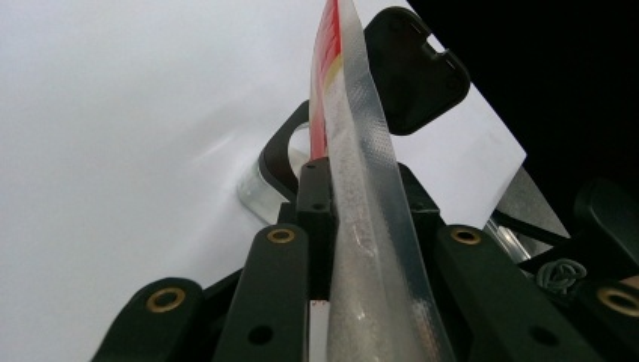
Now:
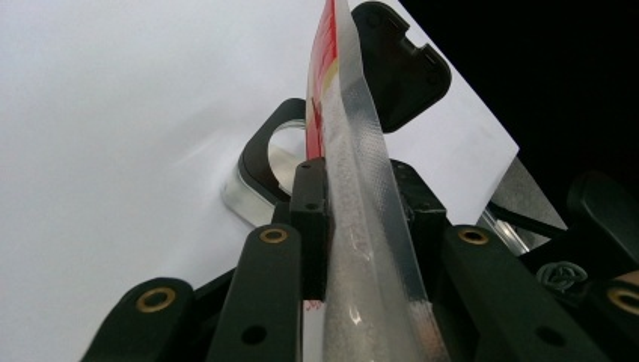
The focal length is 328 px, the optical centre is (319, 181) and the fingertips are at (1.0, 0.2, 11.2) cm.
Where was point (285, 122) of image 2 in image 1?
[305, 123]
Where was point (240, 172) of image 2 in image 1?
[260, 170]
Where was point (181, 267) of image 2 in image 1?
[197, 263]
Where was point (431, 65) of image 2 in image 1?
[451, 70]
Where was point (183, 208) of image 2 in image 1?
[200, 205]
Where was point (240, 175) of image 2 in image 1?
[260, 173]
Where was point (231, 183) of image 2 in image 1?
[249, 180]
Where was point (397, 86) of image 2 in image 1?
[414, 89]
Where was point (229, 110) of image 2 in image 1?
[246, 110]
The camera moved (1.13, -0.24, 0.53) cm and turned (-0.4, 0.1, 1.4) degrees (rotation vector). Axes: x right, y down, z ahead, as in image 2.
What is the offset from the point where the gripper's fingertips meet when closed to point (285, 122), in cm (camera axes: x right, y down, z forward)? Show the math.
In image 1: (305, 123)
Lens distortion: small
Without the rotation = (305, 123) rotated by (0.4, -0.1, -1.4) degrees = (303, 121)
Shift in x = 303 - 285 = 18 px
Pixels from centre = 303 - 319 = -16 px
Depth = (focal length · move right - pixels from centre · move ahead) / shift = (328 · 1.13 - (-16) · 0.53) / 18 = (370.64 - (-8.48)) / 18 = 379.12 / 18 = 21.1 cm
Right of the camera = (x - centre x) · depth / focal length = (285 - 319) · 21.1 / 328 = -2.2 cm
Down from the camera = (y - centre y) · depth / focal length = (122 - 181) · 21.1 / 328 = -3.8 cm
Offset = (right, down, depth) - fingertips = (-2.2, -3.8, 21.1) - (1.0, 0.2, 11.2) = (-3.2, -4.0, 9.9) cm
Is that point where the fingertips would close? no
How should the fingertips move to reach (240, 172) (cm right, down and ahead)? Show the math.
In image 1: (260, 170)
Lens distortion: small
Without the rotation = (260, 170) rotated by (0.4, -0.1, -1.4) degrees = (259, 169)
Shift in x = 259 - 240 = 19 px
Pixels from centre = 259 - 319 = -60 px
Depth = (focal length · move right - pixels from centre · move ahead) / shift = (328 · 1.13 - (-60) · 0.53) / 19 = (370.64 - (-31.8)) / 19 = 402.44 / 19 = 21.2 cm
Right of the camera = (x - centre x) · depth / focal length = (240 - 319) · 21.2 / 328 = -5.1 cm
Down from the camera = (y - centre y) · depth / focal length = (172 - 181) · 21.2 / 328 = -0.6 cm
Offset = (right, down, depth) - fingertips = (-5.1, -0.6, 21.2) - (1.0, 0.2, 11.2) = (-6.1, -0.8, 10.0) cm
Is that point where the fingertips would close? no
